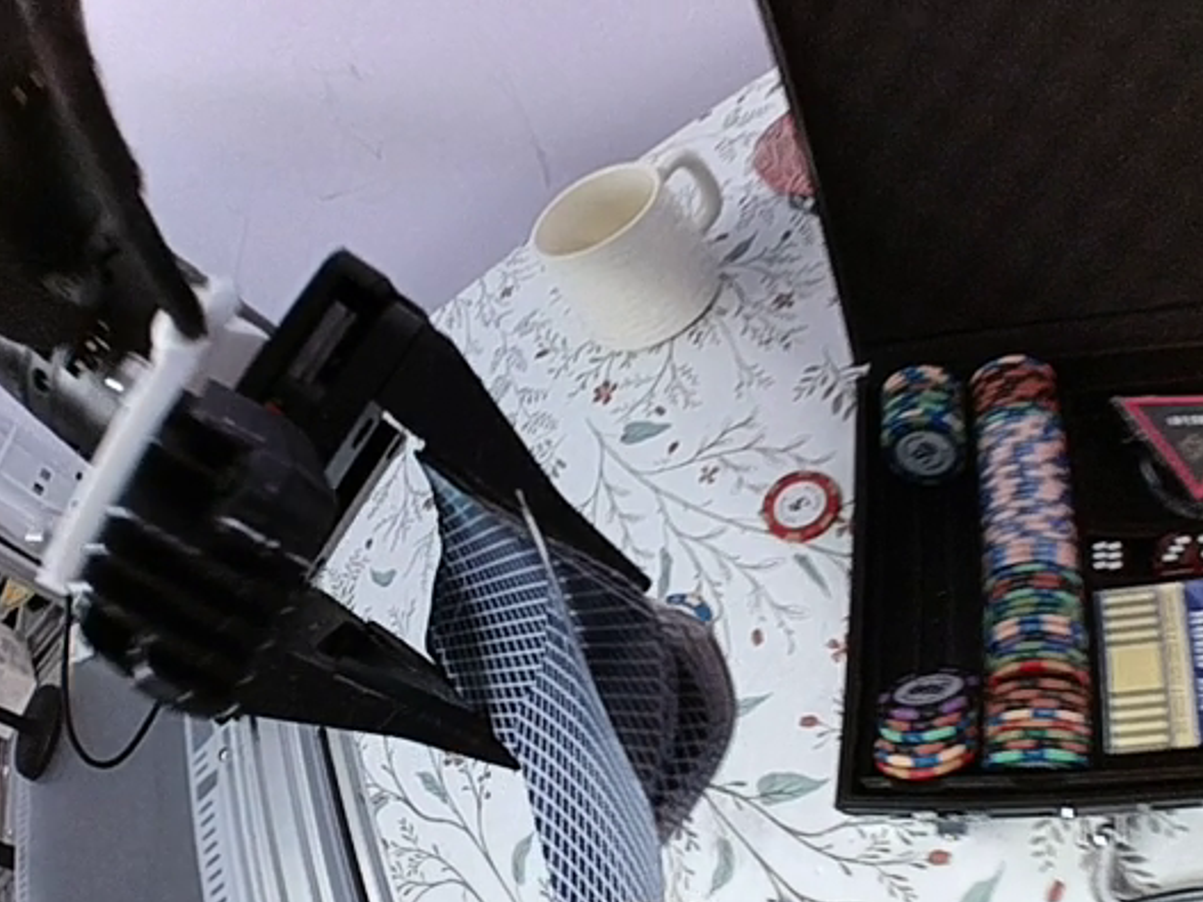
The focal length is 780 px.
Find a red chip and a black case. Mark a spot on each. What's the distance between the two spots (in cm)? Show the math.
Red chip: at (800, 508), depth ~ 38.1 cm
Black case: at (1115, 190), depth ~ 28.3 cm
Offset across the image ~ 19.5 cm
Depth offset = 38.1 - 28.3 = 9.8 cm
Distance = sqrt(offset across the image**2 + depth offset**2) = sqrt(19.5**2 + 9.8**2) = 21.8 cm
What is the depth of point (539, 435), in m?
0.497
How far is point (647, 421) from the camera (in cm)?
45.8
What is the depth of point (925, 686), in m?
0.288
